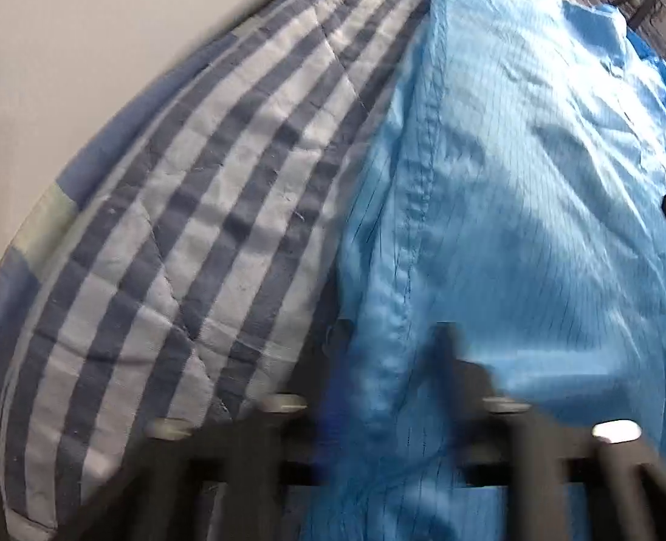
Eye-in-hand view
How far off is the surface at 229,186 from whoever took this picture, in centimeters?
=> Around 13.6 cm.
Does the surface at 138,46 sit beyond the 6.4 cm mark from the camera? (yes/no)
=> yes
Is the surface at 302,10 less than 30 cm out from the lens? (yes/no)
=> yes
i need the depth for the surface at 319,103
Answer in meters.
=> Roughly 0.162 m.
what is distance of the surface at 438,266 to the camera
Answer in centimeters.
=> The surface at 438,266 sits about 14.5 cm away.
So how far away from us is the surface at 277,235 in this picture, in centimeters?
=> Depth: 13.7 cm.
